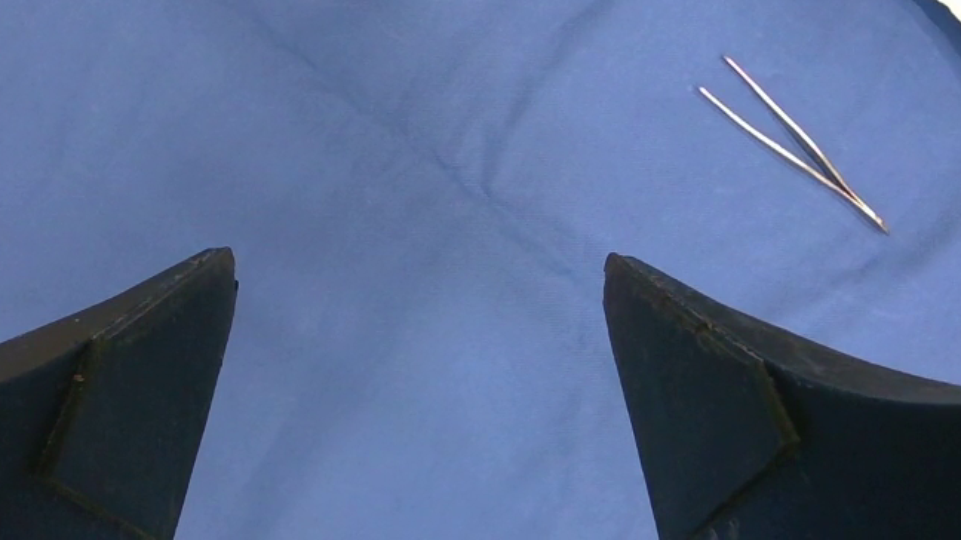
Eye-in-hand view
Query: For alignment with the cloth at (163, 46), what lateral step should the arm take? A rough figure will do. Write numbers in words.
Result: One hundred millimetres to the left.
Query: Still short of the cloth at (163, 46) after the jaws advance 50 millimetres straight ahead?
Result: Yes.
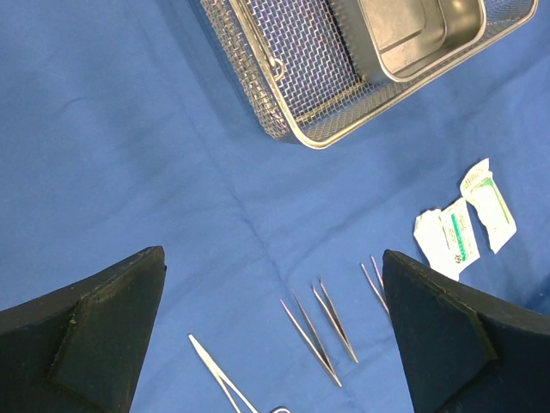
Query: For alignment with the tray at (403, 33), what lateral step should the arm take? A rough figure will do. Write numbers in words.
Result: One hundred forty millimetres to the right.
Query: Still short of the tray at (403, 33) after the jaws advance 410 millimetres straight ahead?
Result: No.
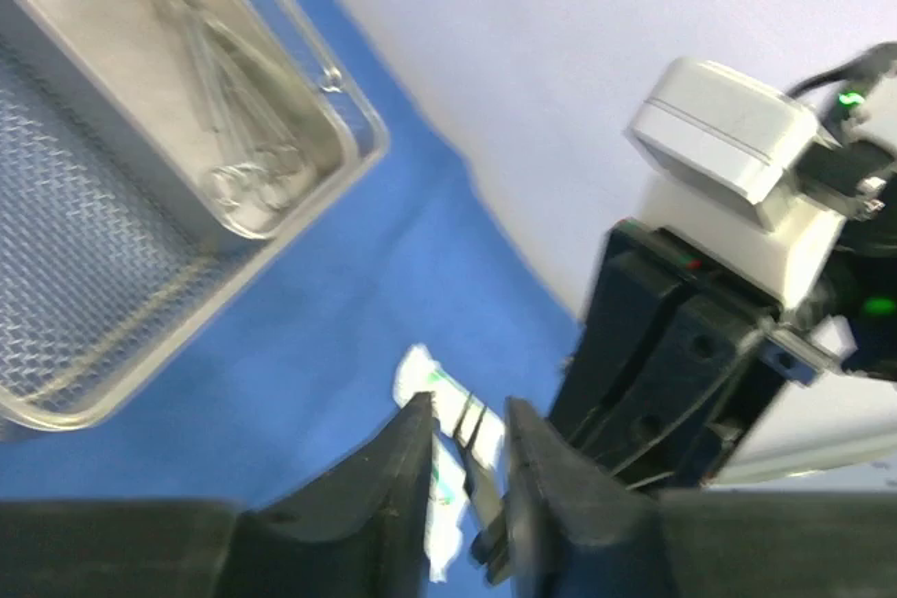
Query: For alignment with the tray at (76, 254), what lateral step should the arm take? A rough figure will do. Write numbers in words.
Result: Two hundred eighteen millimetres to the left.
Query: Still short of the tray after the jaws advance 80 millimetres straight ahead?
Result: Yes.
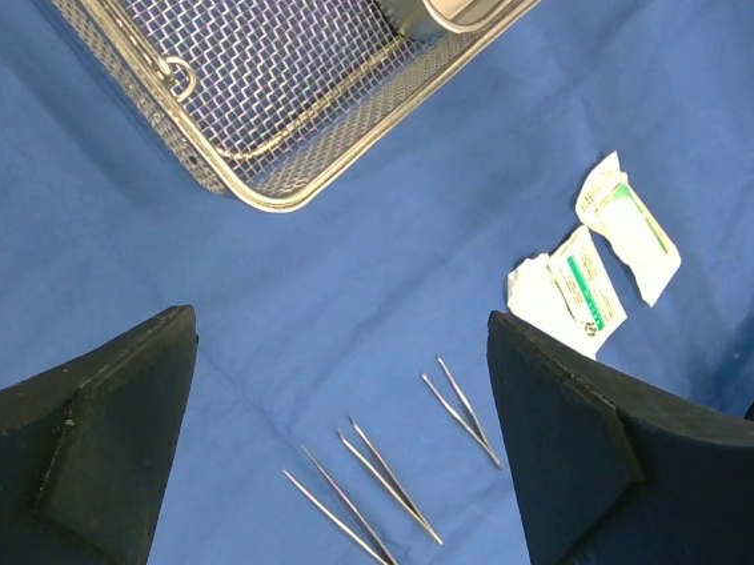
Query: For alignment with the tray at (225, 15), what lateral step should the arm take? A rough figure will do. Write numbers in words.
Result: Sixty-one millimetres to the left.
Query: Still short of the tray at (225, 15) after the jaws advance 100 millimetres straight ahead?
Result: Yes.
